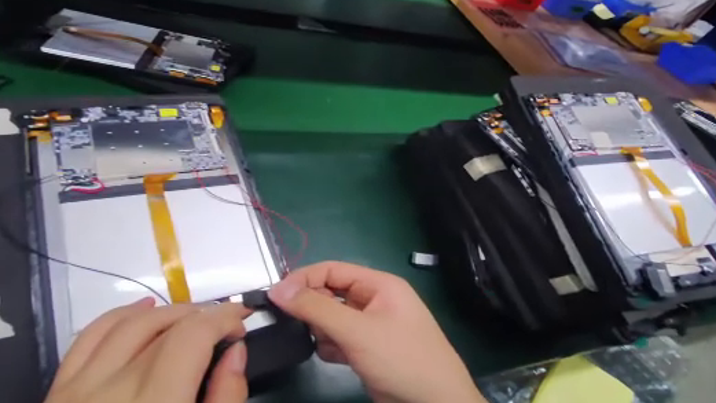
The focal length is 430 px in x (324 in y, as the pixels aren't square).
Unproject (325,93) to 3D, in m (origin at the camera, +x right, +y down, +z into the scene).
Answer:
(-0.044, -0.188, 0.544)

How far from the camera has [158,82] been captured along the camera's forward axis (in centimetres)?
45.1

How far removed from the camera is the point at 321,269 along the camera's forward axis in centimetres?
26.3

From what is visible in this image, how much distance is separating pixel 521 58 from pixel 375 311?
0.738 metres

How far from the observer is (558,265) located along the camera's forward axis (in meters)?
0.344

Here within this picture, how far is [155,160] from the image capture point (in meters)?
0.270

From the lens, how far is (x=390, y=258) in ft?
1.436

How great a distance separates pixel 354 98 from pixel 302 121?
0.083 m

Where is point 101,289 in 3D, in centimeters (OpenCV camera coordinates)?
(-59.6, 26.4, 104.7)

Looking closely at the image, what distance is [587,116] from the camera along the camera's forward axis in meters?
0.335

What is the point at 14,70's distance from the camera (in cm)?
41.5

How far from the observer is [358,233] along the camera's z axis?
0.458 m

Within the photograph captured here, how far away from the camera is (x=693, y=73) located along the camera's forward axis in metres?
0.908

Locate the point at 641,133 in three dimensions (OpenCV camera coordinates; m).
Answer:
(0.232, -0.073, 0.338)
